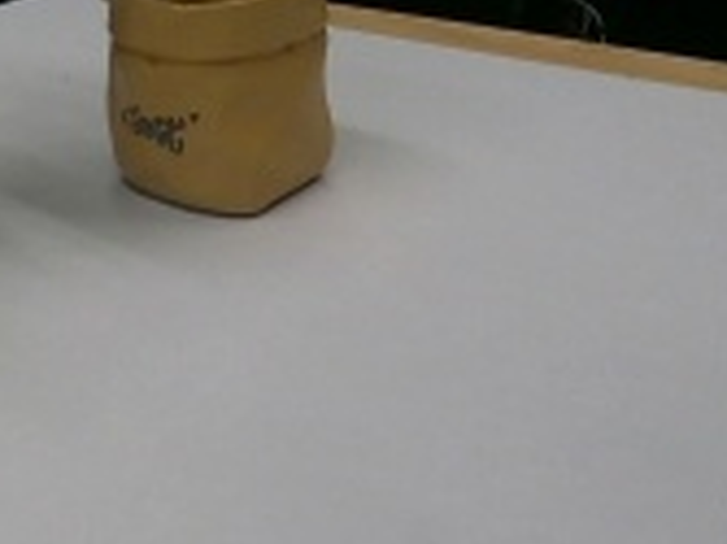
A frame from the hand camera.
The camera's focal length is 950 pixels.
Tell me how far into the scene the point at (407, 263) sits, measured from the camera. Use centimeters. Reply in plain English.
It's about 31.2 cm away.

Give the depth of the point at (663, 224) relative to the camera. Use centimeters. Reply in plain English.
About 33.3 cm.

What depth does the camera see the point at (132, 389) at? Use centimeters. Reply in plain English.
Roughly 25.3 cm.

